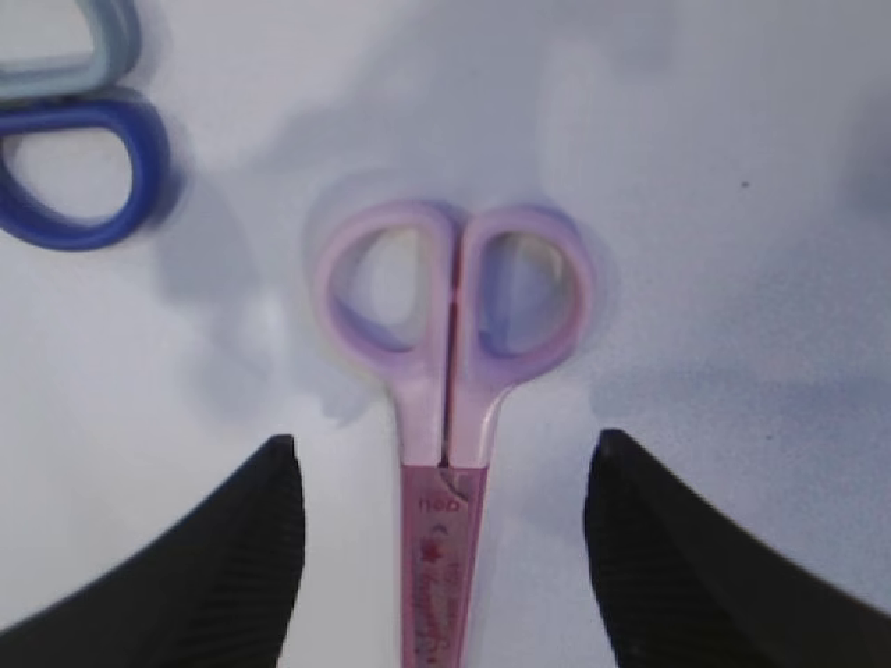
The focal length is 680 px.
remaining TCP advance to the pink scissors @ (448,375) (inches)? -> It's 0.8 in.
